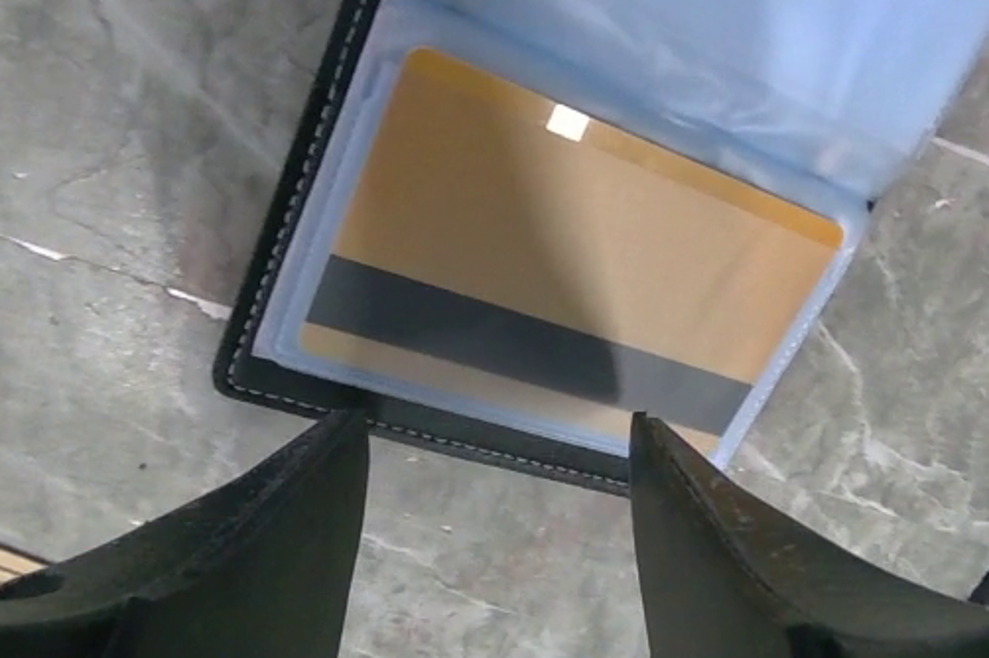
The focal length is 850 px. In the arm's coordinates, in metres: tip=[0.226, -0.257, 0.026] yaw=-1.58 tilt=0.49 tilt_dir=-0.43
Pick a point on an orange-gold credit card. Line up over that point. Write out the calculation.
Orange-gold credit card: at (572, 280)
Where the gripper would land: (489, 408)
Error right in the picture ≈ 0.015 m
Error up in the picture ≈ 0.024 m
Picture right, in the arm's axes = (cos(yaw), sin(yaw)) = (cos(-1.58), sin(-1.58)) = (-0.009, -1.000)
Picture up, in the arm's axes = (-sin(yaw), cos(yaw)) = (1.000, -0.009)
Move = error right × picture right + error up × picture up = 0.015 × (-0.009, -1.000) + 0.024 × (1.000, -0.009) = (0.024, -0.015) m
Goal = tip + move = (0.226, -0.257) + (0.024, -0.015) = (0.250, -0.272) m
Distance to move = √(0.024² + (-0.015)²) = 0.028 m
Lined up to begin with (within 0.02 m)? 0.028 ≥ 0.02, so no
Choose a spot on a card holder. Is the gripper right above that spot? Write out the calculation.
Card holder: at (659, 38)
Where the gripper would land: (489, 408)
Error right in the picture ≈ 0.026 m
Error up in the picture ≈ 0.064 m
Picture right, in the arm's axes = (cos(yaw), sin(yaw)) = (cos(-1.58), sin(-1.58)) = (-0.009, -1.000)
Picture up, in the arm's axes = (-sin(yaw), cos(yaw)) = (1.000, -0.009)
Move = error right × picture right + error up × picture up = 0.026 × (-0.009, -1.000) + 0.064 × (1.000, -0.009) = (0.064, -0.027) m
Goal = tip + move = (0.226, -0.257) + (0.064, -0.027) = (0.290, -0.284) m
Distance to move = √(0.064² + (-0.027)²) = 0.069 m
Lined up (within 0.02 m)? 0.069 ≥ 0.02, so no
